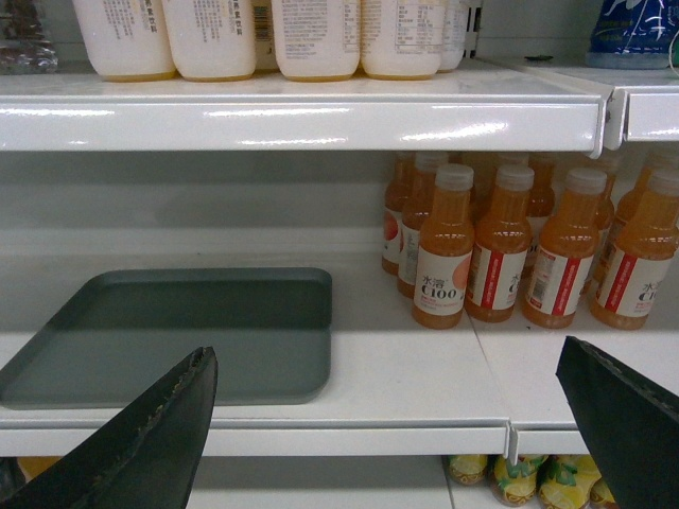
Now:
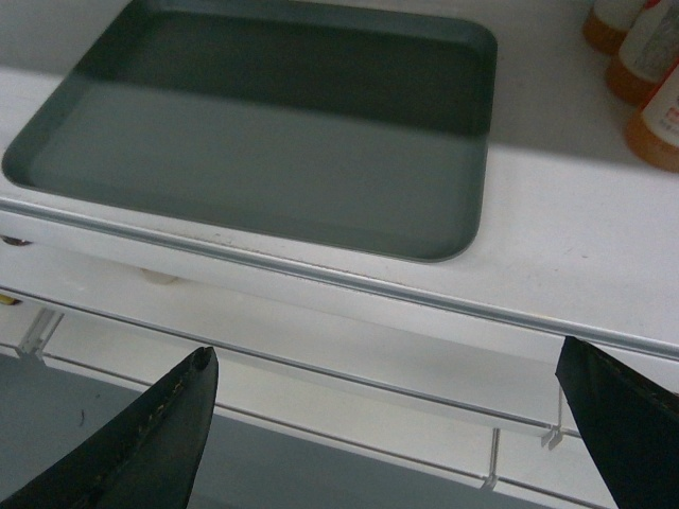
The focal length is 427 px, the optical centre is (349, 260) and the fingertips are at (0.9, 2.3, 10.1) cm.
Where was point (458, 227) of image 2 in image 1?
[320, 377]
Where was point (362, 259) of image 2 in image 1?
[262, 409]
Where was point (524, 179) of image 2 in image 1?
[359, 347]
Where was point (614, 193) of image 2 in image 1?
[411, 345]
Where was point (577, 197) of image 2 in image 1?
[390, 351]
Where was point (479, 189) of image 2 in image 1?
[330, 355]
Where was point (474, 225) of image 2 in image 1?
[327, 371]
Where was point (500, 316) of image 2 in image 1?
[353, 425]
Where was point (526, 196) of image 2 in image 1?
[360, 355]
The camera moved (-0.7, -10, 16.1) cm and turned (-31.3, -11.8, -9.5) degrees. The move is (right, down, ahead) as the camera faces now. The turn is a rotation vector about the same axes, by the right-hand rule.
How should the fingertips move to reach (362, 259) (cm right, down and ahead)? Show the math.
Same point in image 1: (262, 409)
Lens distortion: small
Corrected for the turn = (262, 409) rotated by (31.3, 11.8, 9.5) degrees = (351, 160)
Disparity in y = 160 - 259 = -99 px
Pixels from centre = 160 - 260 = -100 px
Depth = (focal length * move down - pixels from centre * move ahead) / disparity = (427 * (-10) - (-100) * 16.1) / (-99) = (-4270 - (-1610)) / (-99) = -2660 / (-99) = 26.9 cm
Right of the camera = (x - centre x) * depth / focal length = (362 - 349) * 26.9 / 427 = 0.8 cm
Down from the camera = (y - centre y) * depth / focal length = (259 - 260) * 26.9 / 427 = -0.1 cm
From the fingertips = (right, down, depth) - fingertips = (0.8, -0.1, 26.9) - (0.9, 2.3, 10.1) = (-0.1, -2.4, 16.8) cm
Between the fingers? no
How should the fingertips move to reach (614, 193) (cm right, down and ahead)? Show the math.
Same point in image 1: (411, 345)
Lens distortion: small
Corrected for the turn = (411, 345) rotated by (31.3, 11.8, 9.5) degrees = (515, 121)
Disparity in x = 515 - 614 = -99 px
Pixels from centre = 515 - 349 = 166 px
Depth = (focal length * move right - pixels from centre * move ahead) / disparity = (427 * (-0.7) - 166 * 16.1) / (-99) = (-298.9 - 2672.6) / (-99) = -2971.5 / (-99) = 30.0 cm
Right of the camera ≈ 18.8 cm
Down from the camera ≈ -4.7 cm
From the fingertips = (right, down, depth) - fingertips = (18.8, -4.7, 30.0) - (0.9, 2.3, 10.1) = (17.9, -7.0, 19.9) cm
Between the fingers? no
